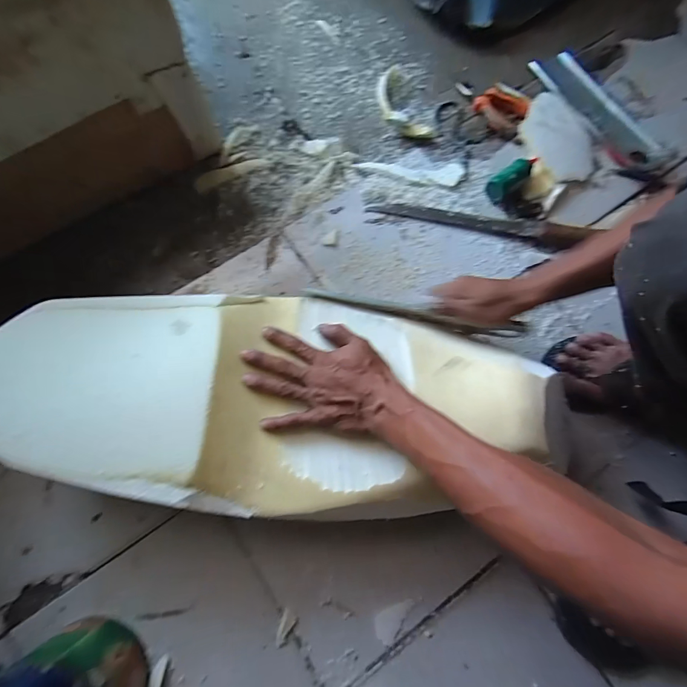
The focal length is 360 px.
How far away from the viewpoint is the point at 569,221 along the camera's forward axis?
2.048 feet

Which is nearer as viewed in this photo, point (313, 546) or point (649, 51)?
point (313, 546)

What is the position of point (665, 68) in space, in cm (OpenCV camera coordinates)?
(62.9, -53.8, 70.9)

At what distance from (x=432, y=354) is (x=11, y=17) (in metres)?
0.56

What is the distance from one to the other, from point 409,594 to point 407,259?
1.593 ft

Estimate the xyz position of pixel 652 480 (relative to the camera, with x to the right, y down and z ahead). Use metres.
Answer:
(0.440, 0.195, 0.518)

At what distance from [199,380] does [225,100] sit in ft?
1.81

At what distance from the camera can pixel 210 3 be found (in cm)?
71.5

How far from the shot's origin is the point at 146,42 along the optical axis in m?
0.45

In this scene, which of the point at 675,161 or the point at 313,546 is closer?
the point at 313,546

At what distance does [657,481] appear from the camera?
1.689 feet

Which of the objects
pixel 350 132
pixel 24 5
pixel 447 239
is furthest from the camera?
pixel 350 132

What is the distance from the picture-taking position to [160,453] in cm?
40.4

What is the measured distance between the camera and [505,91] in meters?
0.68

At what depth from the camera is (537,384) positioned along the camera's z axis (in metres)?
0.41

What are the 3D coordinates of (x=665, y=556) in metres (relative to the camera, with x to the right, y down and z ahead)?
(0.183, 0.121, 0.206)

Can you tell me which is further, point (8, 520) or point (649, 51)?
point (649, 51)

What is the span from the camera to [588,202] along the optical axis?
63.2 cm

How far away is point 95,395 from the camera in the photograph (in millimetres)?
412

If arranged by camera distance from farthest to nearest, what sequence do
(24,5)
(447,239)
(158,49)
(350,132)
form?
(350,132) > (447,239) > (158,49) > (24,5)

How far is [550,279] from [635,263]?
16.2cm

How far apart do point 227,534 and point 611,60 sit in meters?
1.10

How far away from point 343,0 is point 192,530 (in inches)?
39.61
